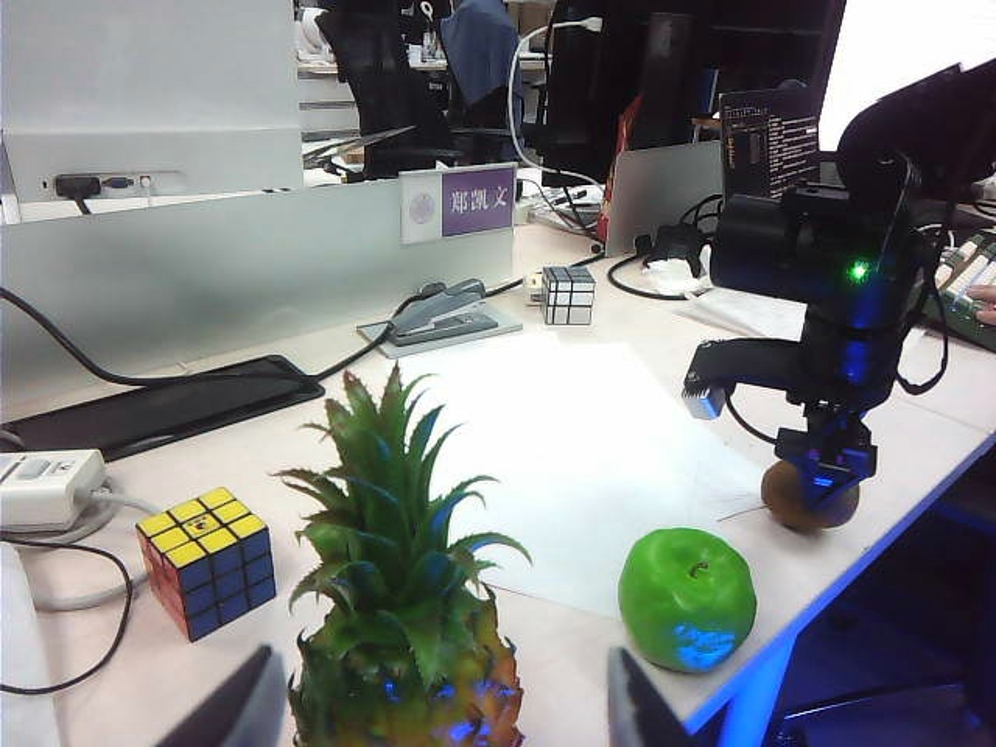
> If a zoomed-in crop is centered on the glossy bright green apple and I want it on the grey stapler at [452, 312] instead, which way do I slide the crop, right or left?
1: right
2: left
2
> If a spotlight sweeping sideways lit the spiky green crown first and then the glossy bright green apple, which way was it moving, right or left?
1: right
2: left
1
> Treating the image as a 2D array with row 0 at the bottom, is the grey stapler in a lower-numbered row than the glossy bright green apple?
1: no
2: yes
1
